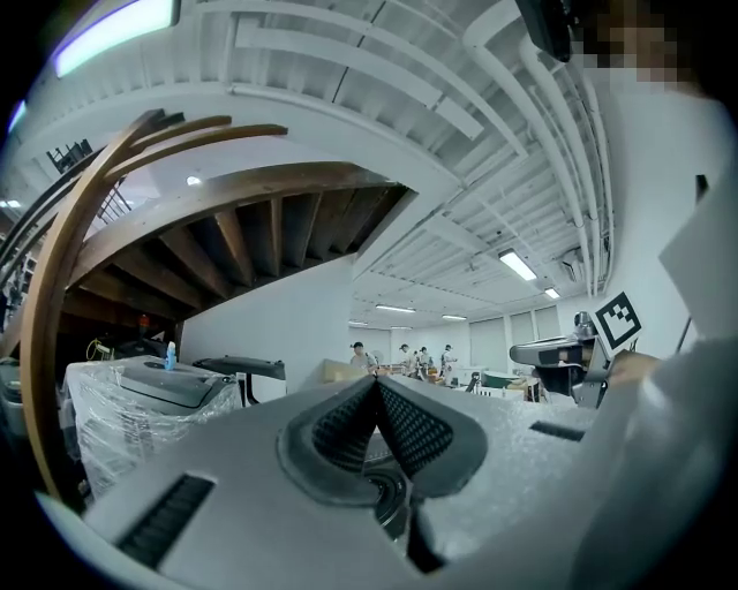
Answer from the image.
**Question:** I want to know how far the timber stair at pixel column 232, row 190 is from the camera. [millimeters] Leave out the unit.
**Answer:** 574

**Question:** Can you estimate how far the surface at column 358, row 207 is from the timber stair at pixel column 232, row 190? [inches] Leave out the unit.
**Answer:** 38.1

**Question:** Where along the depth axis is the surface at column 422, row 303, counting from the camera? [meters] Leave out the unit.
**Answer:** 4.689

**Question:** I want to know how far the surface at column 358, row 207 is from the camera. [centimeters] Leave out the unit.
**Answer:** 136.6

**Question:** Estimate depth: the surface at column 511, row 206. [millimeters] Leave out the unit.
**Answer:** 1361

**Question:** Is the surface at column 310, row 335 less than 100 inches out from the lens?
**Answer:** yes

